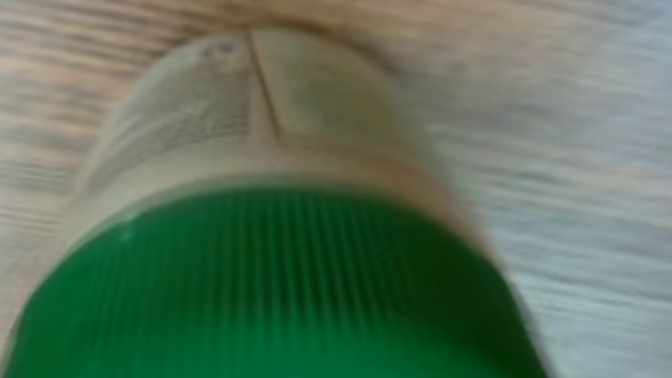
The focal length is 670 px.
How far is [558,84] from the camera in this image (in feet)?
0.452

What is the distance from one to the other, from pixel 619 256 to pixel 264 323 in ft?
0.407

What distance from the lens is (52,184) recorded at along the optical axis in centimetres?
13.4

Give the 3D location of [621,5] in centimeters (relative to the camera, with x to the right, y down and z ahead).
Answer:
(5.2, -3.4, 13.1)

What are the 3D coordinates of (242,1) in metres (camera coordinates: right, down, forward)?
(-0.017, -0.034, 0.121)

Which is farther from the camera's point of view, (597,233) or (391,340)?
(597,233)

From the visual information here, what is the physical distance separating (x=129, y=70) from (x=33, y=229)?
0.144 ft

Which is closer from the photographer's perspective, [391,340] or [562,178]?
[391,340]

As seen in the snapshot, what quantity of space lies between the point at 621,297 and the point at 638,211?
2.4 cm

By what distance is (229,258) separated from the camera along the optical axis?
6.7 centimetres

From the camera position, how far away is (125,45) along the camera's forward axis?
0.123 meters

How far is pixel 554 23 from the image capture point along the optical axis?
13.1 centimetres

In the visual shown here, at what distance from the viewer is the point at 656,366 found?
0.595 ft

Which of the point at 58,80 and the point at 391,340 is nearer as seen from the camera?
the point at 391,340

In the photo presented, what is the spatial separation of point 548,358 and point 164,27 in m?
0.125

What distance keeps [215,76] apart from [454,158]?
0.058m

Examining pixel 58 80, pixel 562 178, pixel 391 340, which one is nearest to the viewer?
pixel 391 340

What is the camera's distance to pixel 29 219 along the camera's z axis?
0.452ft

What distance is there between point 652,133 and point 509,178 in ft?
0.098

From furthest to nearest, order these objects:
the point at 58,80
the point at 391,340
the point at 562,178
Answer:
the point at 562,178 > the point at 58,80 > the point at 391,340

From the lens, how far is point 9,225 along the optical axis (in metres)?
0.138

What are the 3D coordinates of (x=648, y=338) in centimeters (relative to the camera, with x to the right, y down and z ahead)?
(7.8, 3.8, 17.5)

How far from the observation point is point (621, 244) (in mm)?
159
